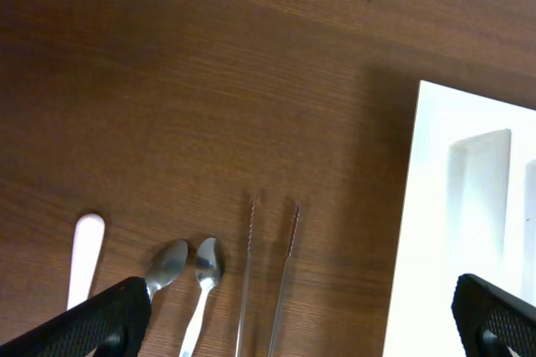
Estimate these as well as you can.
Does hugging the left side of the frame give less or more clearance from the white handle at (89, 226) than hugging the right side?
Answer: Less.
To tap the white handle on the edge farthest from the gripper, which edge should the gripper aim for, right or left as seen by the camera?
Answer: Left.
